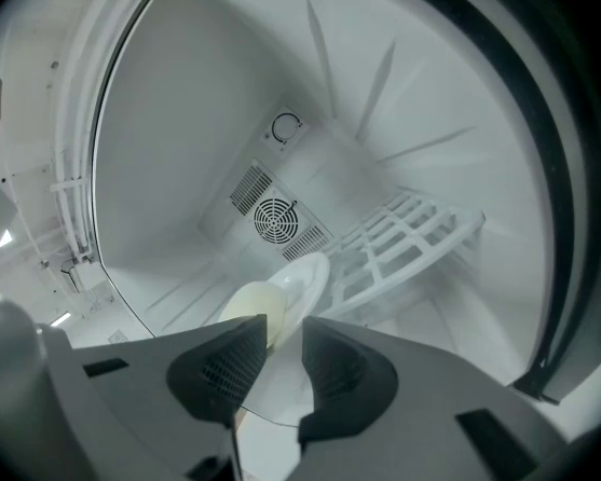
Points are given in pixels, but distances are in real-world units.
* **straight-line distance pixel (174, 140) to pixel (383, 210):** 10.2 in
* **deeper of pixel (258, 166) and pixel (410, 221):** pixel (258, 166)
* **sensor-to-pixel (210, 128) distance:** 6.4 in
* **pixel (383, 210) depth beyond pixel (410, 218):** 2.5 in
